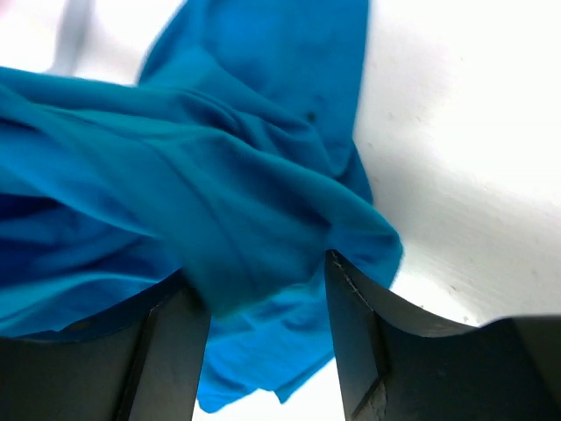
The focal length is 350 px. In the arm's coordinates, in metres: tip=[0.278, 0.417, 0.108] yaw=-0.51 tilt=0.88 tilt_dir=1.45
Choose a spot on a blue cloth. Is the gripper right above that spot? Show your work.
Blue cloth: pixel (216, 168)
Where the gripper would land: (270, 257)
Offset right in the image ≈ -0.015 m
Offset up in the image ≈ 0.037 m
Image right, in the arm's axes = (cos(yaw), sin(yaw)) = (cos(-0.51), sin(-0.51)) = (0.873, -0.488)
Image up, in the arm's axes = (-sin(yaw), cos(yaw)) = (0.488, 0.873)
Move = offset right × image right + offset up × image up = -0.015 × (0.873, -0.488) + 0.037 × (0.488, 0.873) = (0.005, 0.040) m
Goal = tip + move = (0.278, 0.417) + (0.005, 0.040) = (0.283, 0.457) m
Distance to move = √(0.005² + 0.040²) = 0.040 m
Lined up (within 0.02 m)? 0.040 ≥ 0.02, so no
